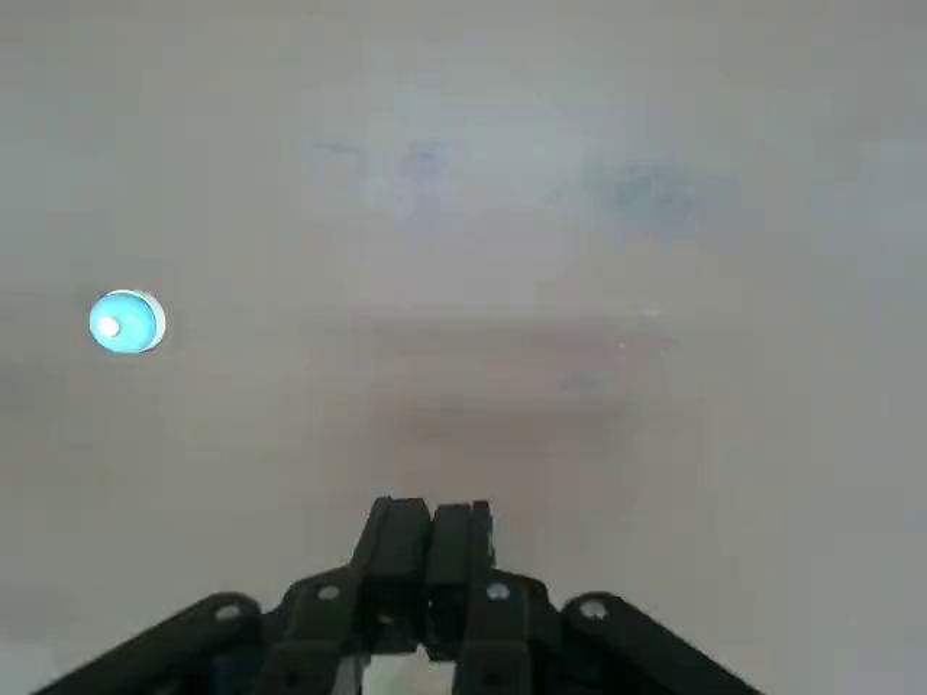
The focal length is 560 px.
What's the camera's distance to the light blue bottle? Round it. 21 inches
